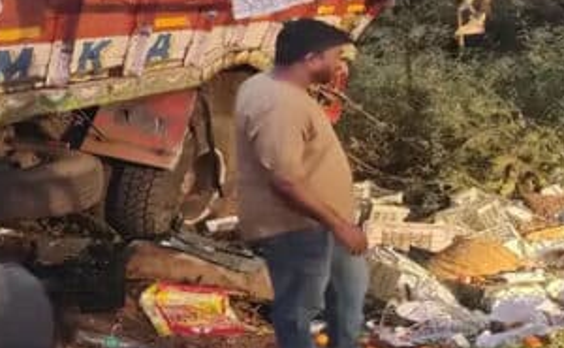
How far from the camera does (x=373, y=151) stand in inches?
360

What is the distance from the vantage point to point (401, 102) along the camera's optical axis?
9244mm

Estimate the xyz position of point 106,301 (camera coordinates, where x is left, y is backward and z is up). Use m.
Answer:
(0.98, -6.08, -0.71)

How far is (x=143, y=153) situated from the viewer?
708cm

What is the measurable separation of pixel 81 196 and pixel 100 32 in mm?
980

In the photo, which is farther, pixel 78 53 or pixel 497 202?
pixel 497 202

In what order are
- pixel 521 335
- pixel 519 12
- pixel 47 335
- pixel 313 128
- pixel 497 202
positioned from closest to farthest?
1. pixel 47 335
2. pixel 313 128
3. pixel 521 335
4. pixel 497 202
5. pixel 519 12

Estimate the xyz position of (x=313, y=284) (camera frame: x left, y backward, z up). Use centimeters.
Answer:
(-14, -467, -48)

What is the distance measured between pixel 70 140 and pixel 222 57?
4.30 ft

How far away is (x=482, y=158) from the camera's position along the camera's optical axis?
8578 mm

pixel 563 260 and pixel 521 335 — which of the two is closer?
pixel 521 335

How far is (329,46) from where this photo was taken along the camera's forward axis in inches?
173

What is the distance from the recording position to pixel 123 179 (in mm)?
7184

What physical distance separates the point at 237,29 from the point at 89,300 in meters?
2.39

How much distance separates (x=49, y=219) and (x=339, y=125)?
9.21 ft

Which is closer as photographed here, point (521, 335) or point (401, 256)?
point (521, 335)

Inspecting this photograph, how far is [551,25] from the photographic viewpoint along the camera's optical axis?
12153 millimetres

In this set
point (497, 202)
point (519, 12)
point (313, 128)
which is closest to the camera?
point (313, 128)

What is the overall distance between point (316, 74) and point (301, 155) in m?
0.35

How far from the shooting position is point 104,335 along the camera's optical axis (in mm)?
5707

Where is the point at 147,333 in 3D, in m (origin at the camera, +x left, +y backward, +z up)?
(0.73, -5.92, -0.87)

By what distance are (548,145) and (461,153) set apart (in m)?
0.82

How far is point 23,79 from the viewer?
5.99 metres
